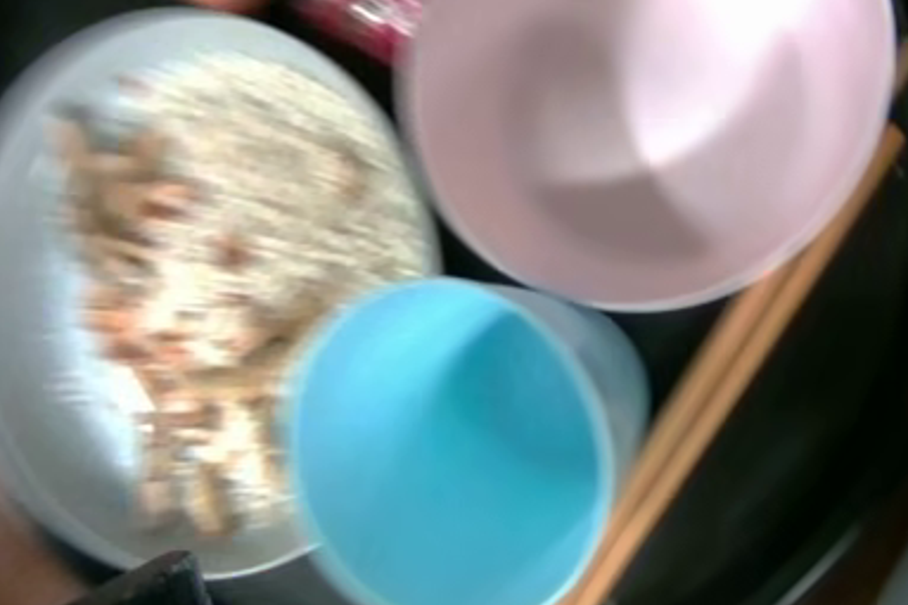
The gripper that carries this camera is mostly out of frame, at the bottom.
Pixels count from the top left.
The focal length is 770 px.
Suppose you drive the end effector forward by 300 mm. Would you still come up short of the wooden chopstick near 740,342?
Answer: No
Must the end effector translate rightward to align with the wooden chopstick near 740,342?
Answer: Yes
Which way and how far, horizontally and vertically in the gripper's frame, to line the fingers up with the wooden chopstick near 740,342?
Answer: Right: 49 mm and down: 27 mm
